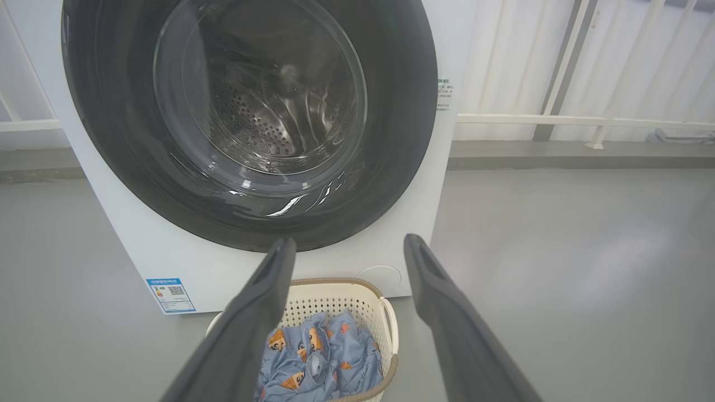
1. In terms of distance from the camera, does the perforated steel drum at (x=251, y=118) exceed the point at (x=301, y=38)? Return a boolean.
True
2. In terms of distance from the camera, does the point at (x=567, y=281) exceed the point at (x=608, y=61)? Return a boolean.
False
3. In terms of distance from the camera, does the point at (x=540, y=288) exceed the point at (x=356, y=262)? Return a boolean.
True
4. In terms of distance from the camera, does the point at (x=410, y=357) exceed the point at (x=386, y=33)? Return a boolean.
True
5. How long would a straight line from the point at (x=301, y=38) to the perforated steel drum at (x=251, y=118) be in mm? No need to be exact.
156 millimetres
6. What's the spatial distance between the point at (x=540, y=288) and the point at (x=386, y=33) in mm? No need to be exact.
707 millimetres
